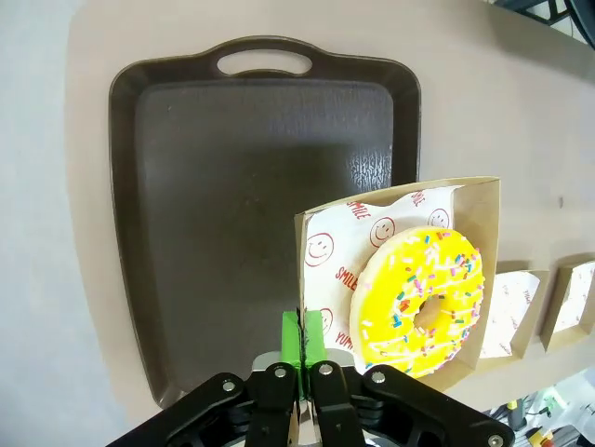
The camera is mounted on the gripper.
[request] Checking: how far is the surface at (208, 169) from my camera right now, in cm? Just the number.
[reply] 30.9
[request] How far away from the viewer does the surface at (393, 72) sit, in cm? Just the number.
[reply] 28.2
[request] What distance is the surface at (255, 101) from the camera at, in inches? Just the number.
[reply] 11.6
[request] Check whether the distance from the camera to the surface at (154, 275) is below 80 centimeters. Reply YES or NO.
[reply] YES
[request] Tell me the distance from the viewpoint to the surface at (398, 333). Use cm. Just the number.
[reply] 17.5
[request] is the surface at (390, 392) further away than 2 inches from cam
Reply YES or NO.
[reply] YES
